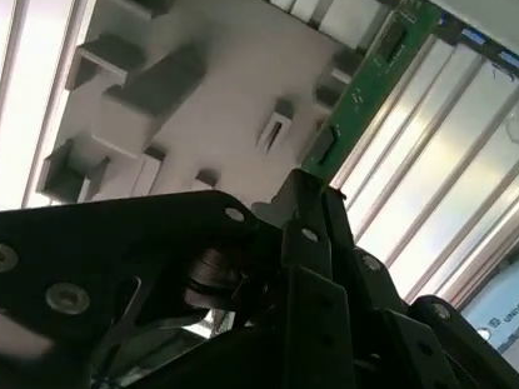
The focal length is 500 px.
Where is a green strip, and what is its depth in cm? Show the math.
Position in the image: (410, 26)
Opposite edges: (311, 173), (427, 1)
Apparent size = √((427 - 311)² + (173 - 1)²) = 207 px
Actual size ≈ 6.7 cm
Depth = focal length · actual size / apparent size = 500 · 6.7 / 207 = 16.2 cm
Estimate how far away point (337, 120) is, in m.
0.172
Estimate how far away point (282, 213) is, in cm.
14.6
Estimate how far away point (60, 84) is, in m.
0.392
